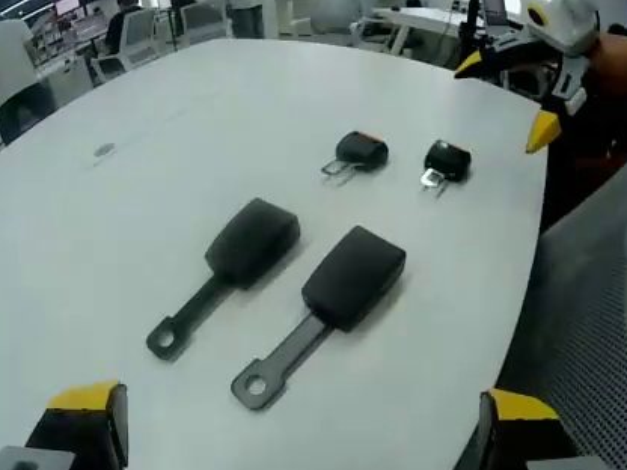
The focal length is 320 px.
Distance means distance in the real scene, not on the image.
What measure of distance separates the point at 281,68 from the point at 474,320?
24.48 inches

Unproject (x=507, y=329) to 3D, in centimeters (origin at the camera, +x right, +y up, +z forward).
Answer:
(15.6, -7.5, 21.4)

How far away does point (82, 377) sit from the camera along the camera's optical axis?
17.7cm

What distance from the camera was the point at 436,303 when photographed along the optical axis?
234 mm

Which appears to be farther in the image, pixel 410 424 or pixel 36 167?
pixel 36 167

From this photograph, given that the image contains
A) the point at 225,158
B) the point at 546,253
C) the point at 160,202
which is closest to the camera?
the point at 546,253

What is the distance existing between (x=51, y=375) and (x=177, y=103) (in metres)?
0.500

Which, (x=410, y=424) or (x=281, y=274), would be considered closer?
(x=410, y=424)

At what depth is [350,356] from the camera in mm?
206

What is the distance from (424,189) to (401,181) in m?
0.026

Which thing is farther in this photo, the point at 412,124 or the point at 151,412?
the point at 412,124

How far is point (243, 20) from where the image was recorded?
3051 mm

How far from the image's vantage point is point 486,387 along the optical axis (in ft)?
0.601

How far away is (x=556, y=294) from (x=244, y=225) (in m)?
0.279

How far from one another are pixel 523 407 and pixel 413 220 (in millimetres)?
234

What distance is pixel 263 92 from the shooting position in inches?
20.63

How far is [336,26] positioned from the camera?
8.650 ft

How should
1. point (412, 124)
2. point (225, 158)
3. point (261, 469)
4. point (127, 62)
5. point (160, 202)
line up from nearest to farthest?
point (261, 469), point (160, 202), point (225, 158), point (412, 124), point (127, 62)

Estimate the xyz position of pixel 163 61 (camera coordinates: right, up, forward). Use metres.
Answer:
(-0.446, 0.529, 0.784)

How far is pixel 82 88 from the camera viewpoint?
1.802m

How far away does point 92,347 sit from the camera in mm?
199

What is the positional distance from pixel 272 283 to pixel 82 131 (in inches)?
21.06

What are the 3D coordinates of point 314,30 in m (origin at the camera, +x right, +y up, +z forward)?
(0.028, 2.021, 2.702)
